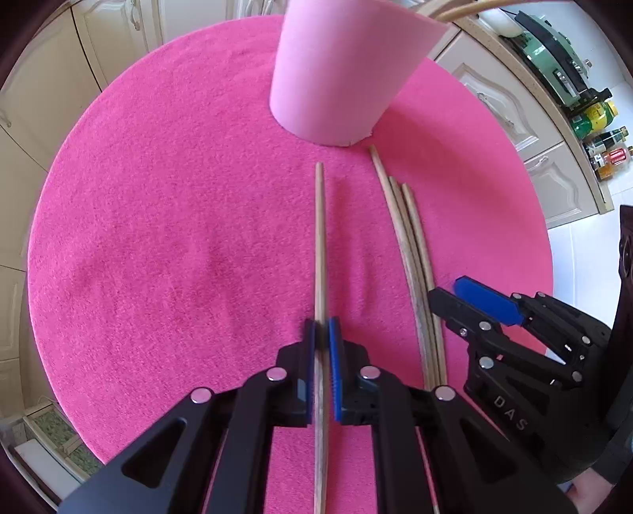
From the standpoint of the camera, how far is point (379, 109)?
122 millimetres

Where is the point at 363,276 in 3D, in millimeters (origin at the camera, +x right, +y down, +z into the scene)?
(25, 7, 137)

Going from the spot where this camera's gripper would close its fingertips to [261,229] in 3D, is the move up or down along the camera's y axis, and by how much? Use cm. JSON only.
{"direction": "up", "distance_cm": 5.3}

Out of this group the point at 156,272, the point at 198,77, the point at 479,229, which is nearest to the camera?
the point at 156,272

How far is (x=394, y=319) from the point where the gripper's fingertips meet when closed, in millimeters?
46

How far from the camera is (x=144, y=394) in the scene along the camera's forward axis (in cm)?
9.3

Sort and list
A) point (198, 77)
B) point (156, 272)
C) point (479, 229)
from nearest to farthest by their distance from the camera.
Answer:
point (156, 272)
point (198, 77)
point (479, 229)

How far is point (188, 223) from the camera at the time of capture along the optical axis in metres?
0.12

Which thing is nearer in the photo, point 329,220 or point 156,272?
point 156,272

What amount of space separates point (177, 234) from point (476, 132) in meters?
0.31

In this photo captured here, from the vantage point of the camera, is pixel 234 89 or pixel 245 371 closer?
pixel 245 371

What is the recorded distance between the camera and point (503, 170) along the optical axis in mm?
210

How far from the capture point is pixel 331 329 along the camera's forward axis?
11.0 cm

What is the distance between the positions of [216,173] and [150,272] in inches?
2.61

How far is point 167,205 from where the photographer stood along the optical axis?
0.373 ft

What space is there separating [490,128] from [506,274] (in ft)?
0.66

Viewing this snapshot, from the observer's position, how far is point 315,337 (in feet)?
0.39

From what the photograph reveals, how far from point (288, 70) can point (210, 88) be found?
75 mm

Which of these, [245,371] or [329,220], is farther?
[329,220]

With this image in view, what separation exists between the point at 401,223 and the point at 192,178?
0.13 m

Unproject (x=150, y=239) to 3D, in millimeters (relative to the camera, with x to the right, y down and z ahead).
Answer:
(-91, -14, 108)

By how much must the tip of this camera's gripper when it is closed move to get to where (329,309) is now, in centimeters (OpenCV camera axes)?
(0.6, -1.1, -0.2)

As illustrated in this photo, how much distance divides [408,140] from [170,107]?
0.601 feet

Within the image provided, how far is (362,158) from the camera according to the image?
0.15 meters

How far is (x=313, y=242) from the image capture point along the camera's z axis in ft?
0.43

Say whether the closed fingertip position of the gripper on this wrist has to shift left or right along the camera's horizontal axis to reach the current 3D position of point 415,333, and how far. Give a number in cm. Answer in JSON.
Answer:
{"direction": "right", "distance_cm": 6.1}

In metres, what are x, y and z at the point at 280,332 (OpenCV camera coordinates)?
(-0.020, 0.035, 0.120)
